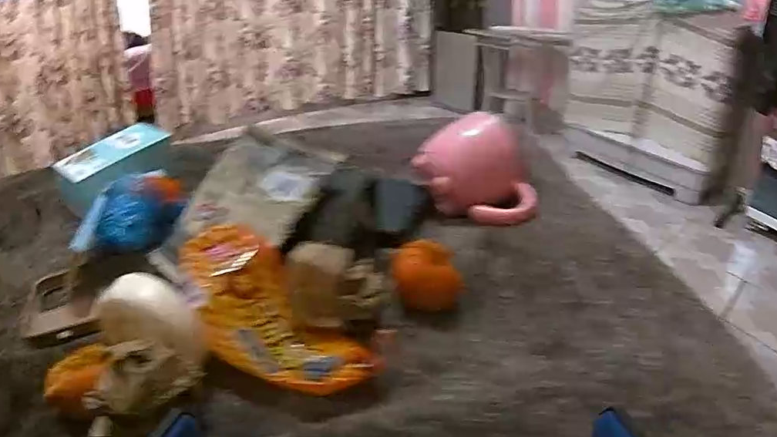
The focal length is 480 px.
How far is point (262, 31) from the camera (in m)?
2.300
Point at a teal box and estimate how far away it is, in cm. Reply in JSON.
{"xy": [142, 146], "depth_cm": 40.1}
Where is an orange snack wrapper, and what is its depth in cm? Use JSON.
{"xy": [236, 270], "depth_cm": 25.8}
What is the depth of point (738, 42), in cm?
131.2
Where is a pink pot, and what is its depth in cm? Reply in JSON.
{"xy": [467, 163], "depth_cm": 36.2}
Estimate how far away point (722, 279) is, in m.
1.254
